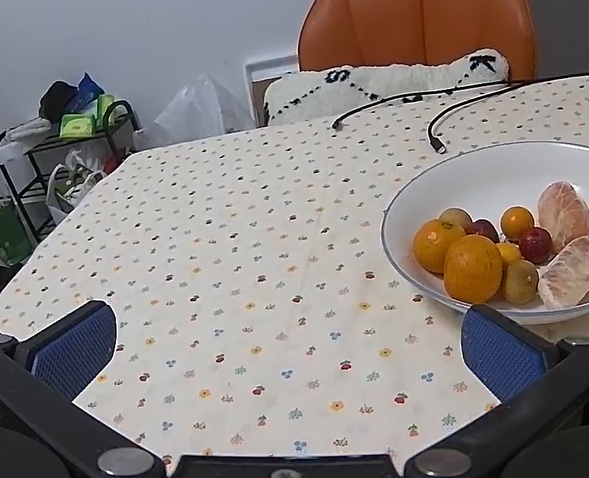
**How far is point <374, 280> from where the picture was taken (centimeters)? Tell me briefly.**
Point <374, 280> is at a depth of 39.0 centimeters.

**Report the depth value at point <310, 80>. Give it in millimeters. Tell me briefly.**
Point <310, 80> lies at roughly 981 millimeters from the camera.

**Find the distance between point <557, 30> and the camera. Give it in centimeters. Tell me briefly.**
From the viewpoint of this photo, point <557, 30> is 159.7 centimeters away.

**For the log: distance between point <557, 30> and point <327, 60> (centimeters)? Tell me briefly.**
As the crow flies, point <557, 30> to point <327, 60> is 108.5 centimeters.

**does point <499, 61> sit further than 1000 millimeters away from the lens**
No

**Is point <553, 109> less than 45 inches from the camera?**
Yes

